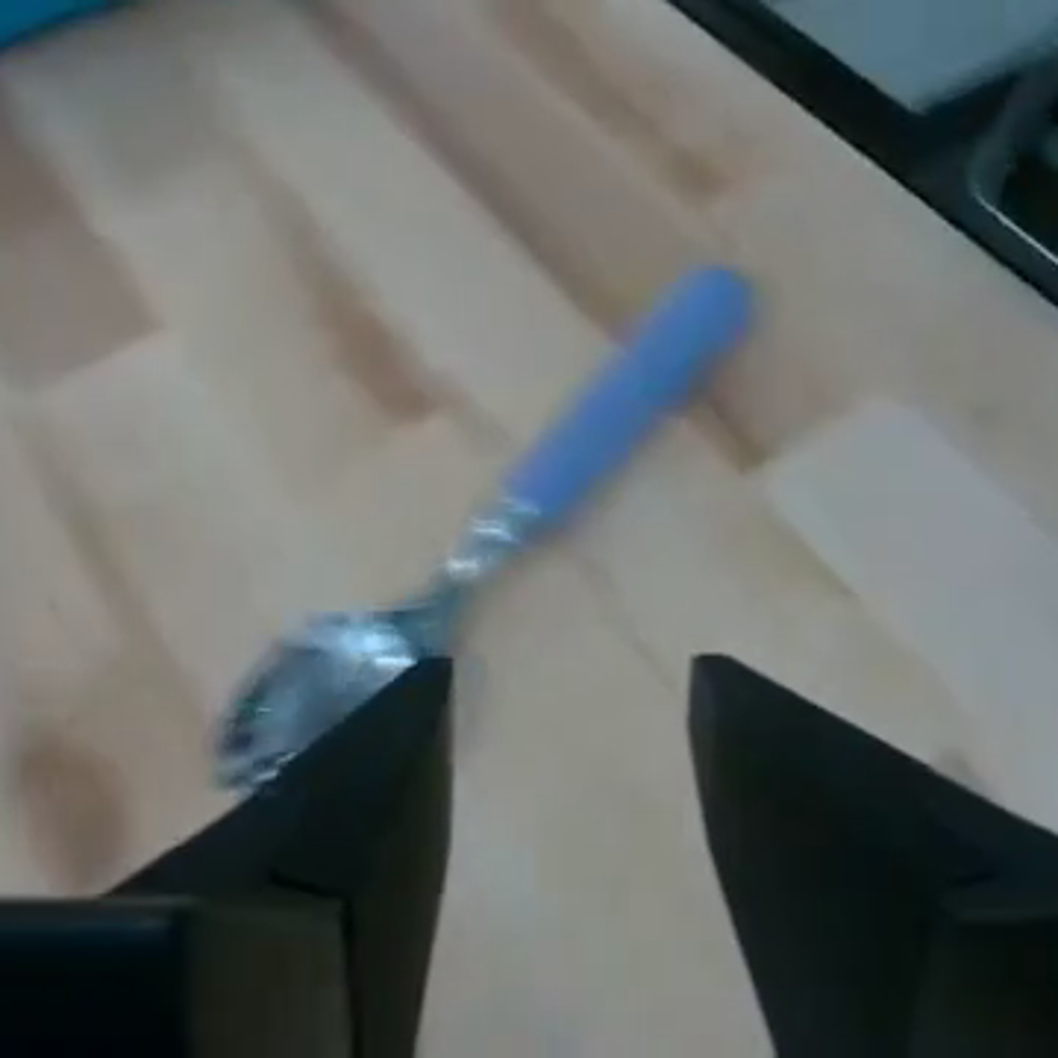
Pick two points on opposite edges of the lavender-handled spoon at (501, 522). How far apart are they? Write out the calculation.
Real size: about 16.2 cm
Opposite edges: (220, 777), (750, 298)
Size in pixels = sqrt((750 - 220)^2 + (777 - 298)^2) = 714 px
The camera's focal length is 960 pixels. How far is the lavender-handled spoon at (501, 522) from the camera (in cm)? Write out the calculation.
Depth = focal length * real size / size in pixels = 960 * 16.2 / 714 = 21.8 cm
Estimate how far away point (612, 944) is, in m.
0.172
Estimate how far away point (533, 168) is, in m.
0.259
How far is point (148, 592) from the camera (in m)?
0.208
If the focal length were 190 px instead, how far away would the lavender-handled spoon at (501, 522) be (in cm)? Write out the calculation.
Depth = focal length * real size / size in pixels = 190 * 16.2 / 714 = 4.3 cm
